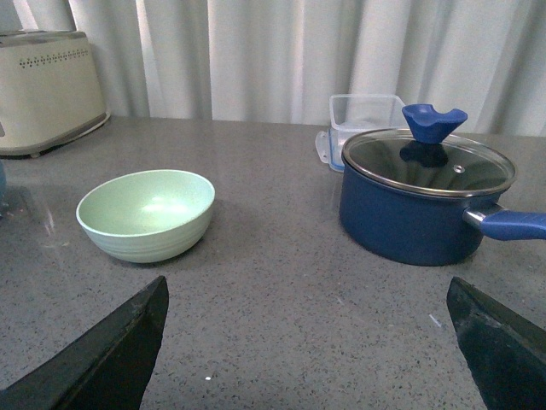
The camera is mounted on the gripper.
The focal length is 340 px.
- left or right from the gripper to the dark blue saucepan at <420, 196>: right
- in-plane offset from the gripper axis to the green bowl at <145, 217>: left by 6.3 in / down by 5.5 in
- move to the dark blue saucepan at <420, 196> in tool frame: right by 4.8 in / down by 2.8 in / forward by 7.6 in
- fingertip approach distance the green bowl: 10.5 in
